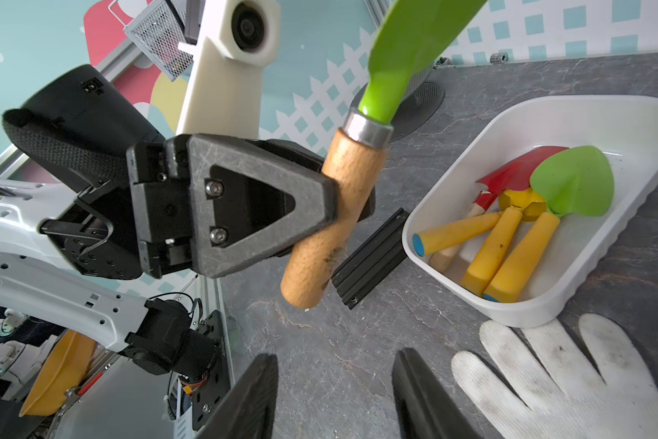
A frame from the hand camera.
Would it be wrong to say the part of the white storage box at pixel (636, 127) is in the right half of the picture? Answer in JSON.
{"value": "no"}
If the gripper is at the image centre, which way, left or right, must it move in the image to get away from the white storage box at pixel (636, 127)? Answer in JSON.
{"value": "left"}
